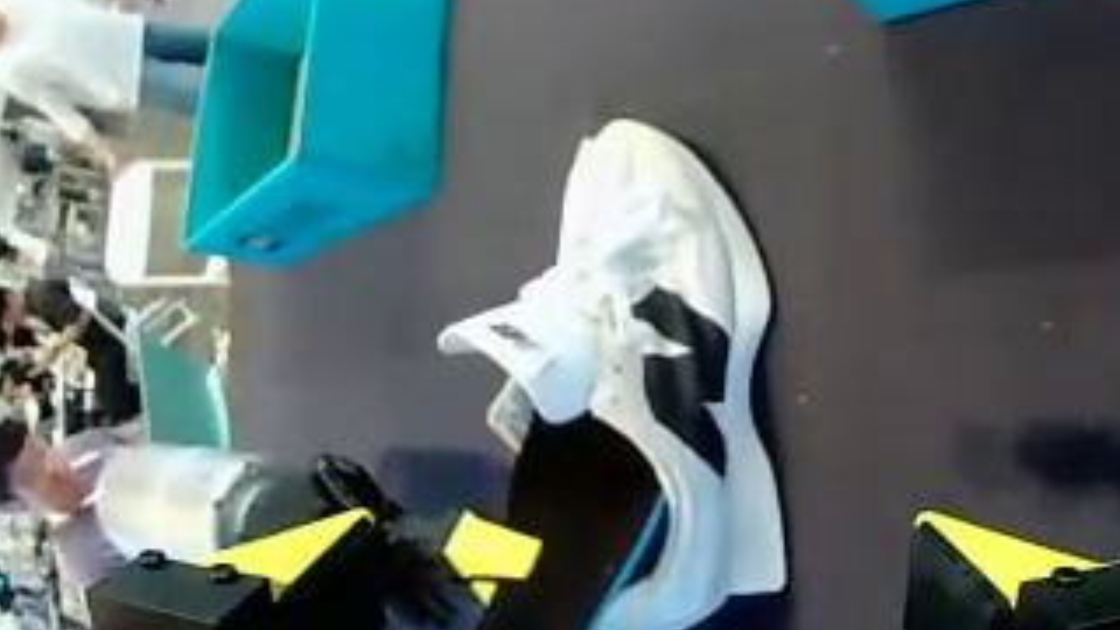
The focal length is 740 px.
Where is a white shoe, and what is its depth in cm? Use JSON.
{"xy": [635, 334], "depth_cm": 35.3}
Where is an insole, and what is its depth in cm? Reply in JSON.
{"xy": [586, 498], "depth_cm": 33.4}
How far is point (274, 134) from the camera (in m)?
0.867
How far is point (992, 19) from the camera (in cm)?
33.4
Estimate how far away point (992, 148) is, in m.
0.329
